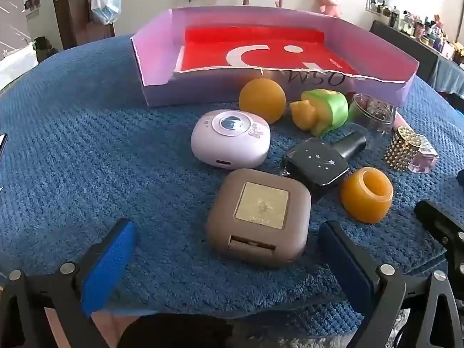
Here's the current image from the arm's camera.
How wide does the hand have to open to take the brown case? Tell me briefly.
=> The brown case measures 47 mm across.
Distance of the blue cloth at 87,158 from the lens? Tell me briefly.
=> The distance from the camera to the blue cloth at 87,158 is 149 mm.
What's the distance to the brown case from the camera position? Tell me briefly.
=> Measured from the camera, the brown case is 100 mm away.
